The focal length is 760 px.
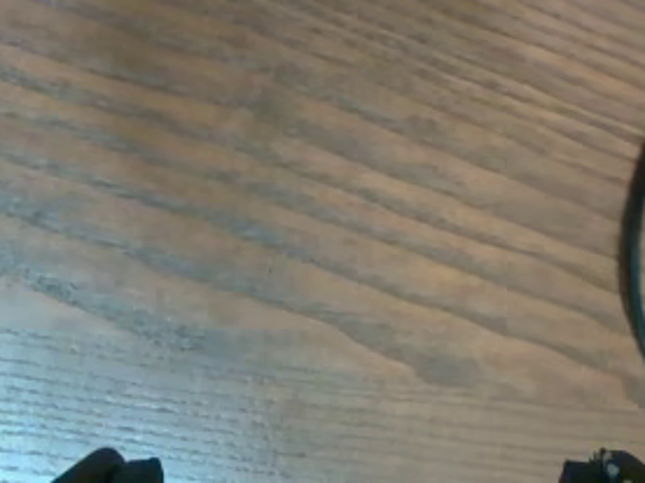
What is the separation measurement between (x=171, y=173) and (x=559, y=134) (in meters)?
0.123

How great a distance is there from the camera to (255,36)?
21.3 cm

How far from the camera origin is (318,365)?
0.232 metres

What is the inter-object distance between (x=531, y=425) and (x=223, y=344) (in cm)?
11.0

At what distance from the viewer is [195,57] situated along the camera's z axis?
8.24 inches

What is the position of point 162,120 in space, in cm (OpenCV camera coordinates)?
(-4.3, -3.3, 21.0)

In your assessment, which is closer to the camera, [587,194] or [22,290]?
[22,290]

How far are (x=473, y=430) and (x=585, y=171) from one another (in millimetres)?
94

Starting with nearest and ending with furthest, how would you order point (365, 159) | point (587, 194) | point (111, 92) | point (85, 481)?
point (85, 481), point (111, 92), point (365, 159), point (587, 194)

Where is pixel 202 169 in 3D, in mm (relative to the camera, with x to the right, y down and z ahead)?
(-33, -20, 214)

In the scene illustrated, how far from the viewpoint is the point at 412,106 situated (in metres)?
0.228

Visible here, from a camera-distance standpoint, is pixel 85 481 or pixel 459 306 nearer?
pixel 85 481

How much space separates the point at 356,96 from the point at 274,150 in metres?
0.029

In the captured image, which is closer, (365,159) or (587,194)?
(365,159)

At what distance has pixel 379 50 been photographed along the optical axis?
8.76 inches

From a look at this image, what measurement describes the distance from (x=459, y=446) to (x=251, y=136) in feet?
0.400

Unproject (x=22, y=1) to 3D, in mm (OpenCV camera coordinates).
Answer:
(-76, -62, 196)

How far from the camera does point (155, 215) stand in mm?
213

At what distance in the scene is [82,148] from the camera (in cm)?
20.5

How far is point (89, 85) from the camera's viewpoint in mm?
203

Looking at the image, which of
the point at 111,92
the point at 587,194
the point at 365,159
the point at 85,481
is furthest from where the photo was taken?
the point at 587,194

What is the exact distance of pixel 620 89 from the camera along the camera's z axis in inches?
9.69

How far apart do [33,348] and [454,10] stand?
155 mm
